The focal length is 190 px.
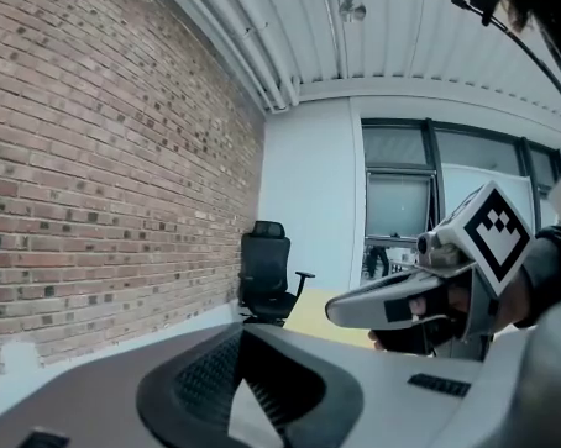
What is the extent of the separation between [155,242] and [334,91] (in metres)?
2.441

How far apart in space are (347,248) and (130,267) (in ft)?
6.031

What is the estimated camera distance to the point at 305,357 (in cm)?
7.0

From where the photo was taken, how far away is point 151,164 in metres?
0.790

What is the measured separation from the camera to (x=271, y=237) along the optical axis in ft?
6.282

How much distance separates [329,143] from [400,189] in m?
1.023

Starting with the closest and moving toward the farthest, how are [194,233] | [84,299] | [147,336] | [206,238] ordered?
1. [84,299]
2. [147,336]
3. [194,233]
4. [206,238]

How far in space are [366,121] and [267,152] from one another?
4.640 ft

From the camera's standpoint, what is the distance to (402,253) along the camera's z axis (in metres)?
2.131

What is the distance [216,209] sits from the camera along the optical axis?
1.376 meters

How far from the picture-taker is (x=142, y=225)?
76.1cm

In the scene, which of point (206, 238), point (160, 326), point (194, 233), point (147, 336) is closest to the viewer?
point (147, 336)

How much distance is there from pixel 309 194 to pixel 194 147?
4.288 feet

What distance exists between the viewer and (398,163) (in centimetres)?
216.1

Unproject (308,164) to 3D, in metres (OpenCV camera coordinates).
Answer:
(0.323, -0.668, 2.107)

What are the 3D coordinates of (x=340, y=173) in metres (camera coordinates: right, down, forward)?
(0.651, -0.542, 2.007)

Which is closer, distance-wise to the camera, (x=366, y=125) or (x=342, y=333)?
(x=342, y=333)

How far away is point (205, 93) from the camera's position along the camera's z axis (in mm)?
1157

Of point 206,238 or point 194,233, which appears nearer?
point 194,233

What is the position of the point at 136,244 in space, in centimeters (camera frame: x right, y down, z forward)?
(-68.3, 9.5, 72.5)

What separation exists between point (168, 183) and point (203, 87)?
810 mm

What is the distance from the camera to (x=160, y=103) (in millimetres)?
793

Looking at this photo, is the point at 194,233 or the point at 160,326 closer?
the point at 160,326
